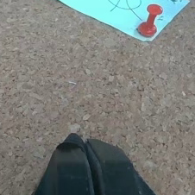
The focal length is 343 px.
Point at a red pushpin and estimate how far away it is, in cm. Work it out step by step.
Location: (151, 21)
Endpoints: (144, 35), (158, 5)
Span in the image = sqrt((158 - 144)^2 + (35 - 5)^2) = 33 px
Physical span: about 1.4 cm
Depth = focal length * physical span / span in the image = 343 * 1.4 / 33 = 14.6 cm
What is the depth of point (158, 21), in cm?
16.3
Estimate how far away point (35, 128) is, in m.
0.114
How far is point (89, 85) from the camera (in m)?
0.130
